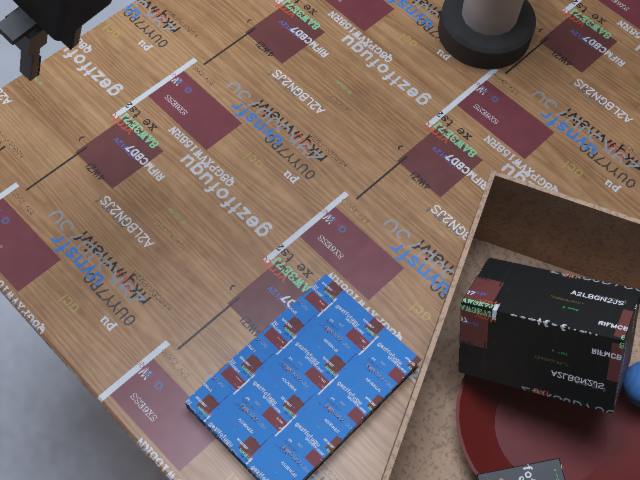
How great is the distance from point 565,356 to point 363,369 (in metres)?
0.186

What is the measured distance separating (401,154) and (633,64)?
0.987 feet

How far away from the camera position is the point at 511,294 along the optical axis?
2.489 feet

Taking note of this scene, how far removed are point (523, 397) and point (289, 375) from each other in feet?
0.711

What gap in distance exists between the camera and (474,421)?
80.5cm

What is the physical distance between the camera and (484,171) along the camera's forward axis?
0.952m

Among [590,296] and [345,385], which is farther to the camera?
[345,385]

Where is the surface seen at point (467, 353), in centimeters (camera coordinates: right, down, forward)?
(12.8, 9.8, 77.8)

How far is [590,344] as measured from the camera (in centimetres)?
71.5

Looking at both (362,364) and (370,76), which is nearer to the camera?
(362,364)

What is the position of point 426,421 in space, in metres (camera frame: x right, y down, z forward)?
(0.097, 0.165, 0.819)

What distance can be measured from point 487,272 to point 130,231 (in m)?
0.359

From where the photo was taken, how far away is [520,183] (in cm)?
80.5

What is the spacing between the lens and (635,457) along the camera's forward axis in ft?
2.601

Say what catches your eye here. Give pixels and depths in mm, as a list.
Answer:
- box [548,333]: 728 mm

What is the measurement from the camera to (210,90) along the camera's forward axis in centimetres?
99.0

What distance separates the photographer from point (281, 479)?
77.3 cm

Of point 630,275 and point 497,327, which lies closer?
point 497,327
